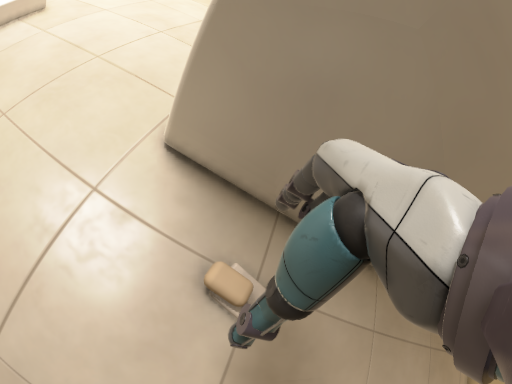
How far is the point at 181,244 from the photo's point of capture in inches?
13.69

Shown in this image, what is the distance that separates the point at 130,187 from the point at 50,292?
208mm

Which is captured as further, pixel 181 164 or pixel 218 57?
pixel 181 164

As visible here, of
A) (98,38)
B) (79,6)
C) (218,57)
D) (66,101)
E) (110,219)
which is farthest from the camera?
(79,6)

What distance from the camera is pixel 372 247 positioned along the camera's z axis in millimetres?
79

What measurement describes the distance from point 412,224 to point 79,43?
816 mm

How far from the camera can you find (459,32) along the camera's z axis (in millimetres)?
159

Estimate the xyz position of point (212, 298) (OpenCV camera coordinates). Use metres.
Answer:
(-0.063, 0.155, 0.324)

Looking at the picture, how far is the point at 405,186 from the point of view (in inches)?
2.91

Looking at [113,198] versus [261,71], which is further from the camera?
[113,198]

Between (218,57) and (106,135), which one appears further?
(106,135)

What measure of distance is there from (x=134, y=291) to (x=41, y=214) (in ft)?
0.605

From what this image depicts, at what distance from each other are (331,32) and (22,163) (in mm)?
497

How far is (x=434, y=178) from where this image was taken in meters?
0.067

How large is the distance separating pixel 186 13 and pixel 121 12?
32.3 centimetres

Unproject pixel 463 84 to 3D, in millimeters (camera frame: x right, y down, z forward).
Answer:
(255, -132, 197)

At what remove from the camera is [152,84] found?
1.664 feet

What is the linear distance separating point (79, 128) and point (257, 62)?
0.345 metres

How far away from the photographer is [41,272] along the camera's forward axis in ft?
0.719

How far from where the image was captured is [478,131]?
225 mm

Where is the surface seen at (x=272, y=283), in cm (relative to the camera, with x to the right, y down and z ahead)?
(0.9, 5.0, 12.4)

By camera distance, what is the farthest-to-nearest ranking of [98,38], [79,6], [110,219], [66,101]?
[79,6], [98,38], [66,101], [110,219]

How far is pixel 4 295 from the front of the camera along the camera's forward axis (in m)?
0.170
